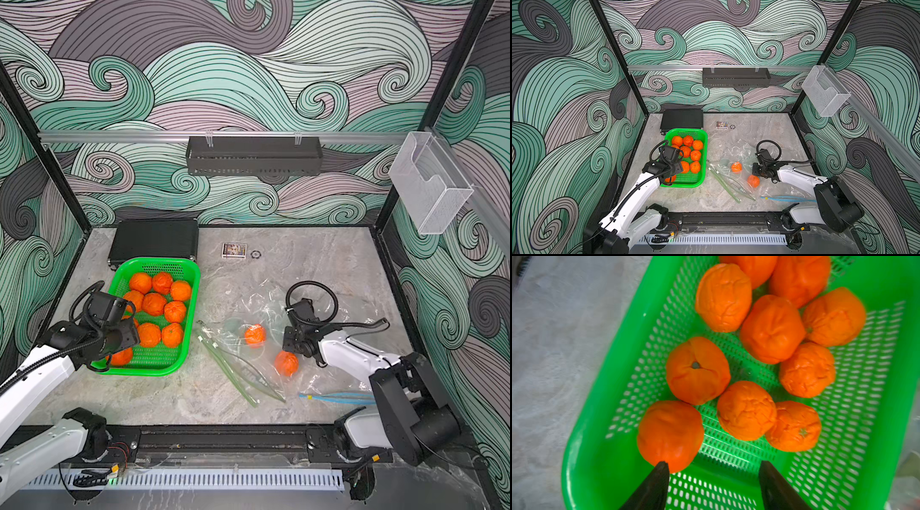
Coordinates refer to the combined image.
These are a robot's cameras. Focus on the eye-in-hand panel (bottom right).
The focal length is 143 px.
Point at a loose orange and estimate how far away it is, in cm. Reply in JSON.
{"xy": [669, 434], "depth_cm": 13.2}
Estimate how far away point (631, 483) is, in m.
0.130
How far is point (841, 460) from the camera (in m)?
0.156
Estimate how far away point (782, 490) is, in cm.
6.3
